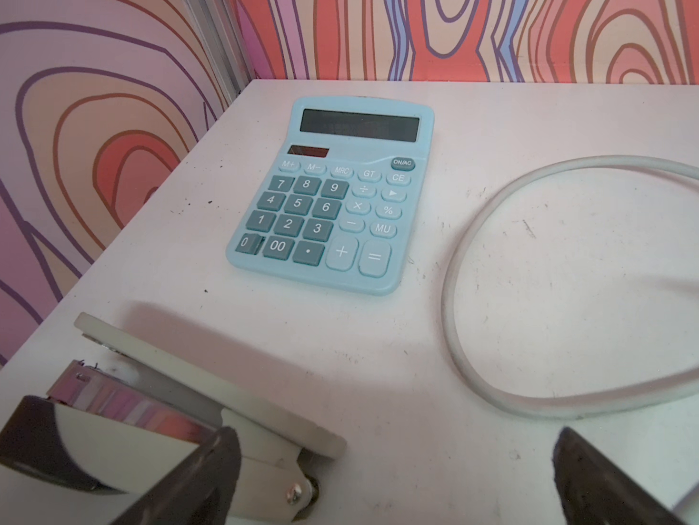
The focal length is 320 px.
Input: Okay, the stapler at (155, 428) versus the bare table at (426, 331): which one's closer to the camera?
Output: the stapler
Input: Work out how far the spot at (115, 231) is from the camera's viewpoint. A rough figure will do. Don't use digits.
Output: thirty-three centimetres
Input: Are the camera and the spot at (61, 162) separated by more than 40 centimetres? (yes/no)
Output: no
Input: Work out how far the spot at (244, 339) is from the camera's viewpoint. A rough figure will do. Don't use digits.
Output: twenty centimetres
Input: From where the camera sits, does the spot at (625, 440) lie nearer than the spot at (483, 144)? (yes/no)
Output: yes
